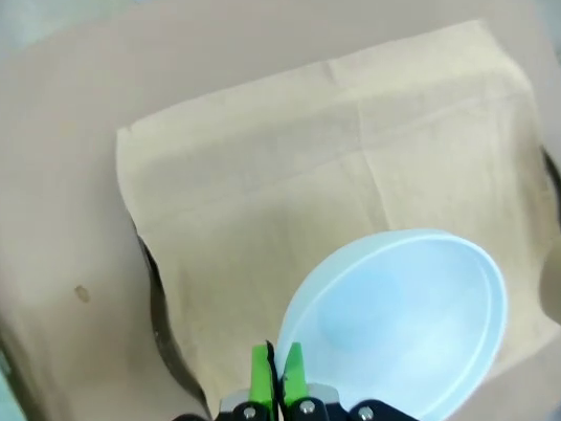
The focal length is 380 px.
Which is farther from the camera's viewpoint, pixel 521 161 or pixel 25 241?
pixel 521 161

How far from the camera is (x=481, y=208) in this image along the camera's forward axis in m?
0.337

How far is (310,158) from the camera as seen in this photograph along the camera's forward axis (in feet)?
1.011

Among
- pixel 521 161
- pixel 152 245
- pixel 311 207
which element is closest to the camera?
pixel 152 245

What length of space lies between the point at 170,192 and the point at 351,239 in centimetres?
15.4

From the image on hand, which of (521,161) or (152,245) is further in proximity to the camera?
(521,161)

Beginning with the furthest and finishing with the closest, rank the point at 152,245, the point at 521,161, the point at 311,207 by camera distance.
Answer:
the point at 521,161
the point at 311,207
the point at 152,245

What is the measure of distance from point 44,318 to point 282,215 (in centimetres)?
23.5

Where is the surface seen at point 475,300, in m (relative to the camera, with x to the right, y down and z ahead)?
(0.086, 0.038, 0.149)

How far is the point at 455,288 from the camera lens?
148 mm

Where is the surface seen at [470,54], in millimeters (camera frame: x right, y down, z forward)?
(200, -164, 343)

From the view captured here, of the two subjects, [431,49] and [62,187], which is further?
[431,49]

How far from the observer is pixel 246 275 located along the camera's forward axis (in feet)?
0.995

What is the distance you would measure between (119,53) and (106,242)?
0.166 metres

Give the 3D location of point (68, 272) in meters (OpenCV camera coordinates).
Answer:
(-0.184, 0.053, 0.292)

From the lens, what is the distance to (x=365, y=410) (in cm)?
9.4

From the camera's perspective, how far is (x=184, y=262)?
0.290 meters

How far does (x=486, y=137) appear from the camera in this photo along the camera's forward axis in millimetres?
336

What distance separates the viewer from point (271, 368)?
0.412ft

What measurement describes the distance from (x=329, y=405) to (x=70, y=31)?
1.171 ft

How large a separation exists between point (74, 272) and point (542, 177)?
0.469 metres

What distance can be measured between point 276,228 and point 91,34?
24.4 cm

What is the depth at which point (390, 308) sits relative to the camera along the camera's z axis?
0.152m
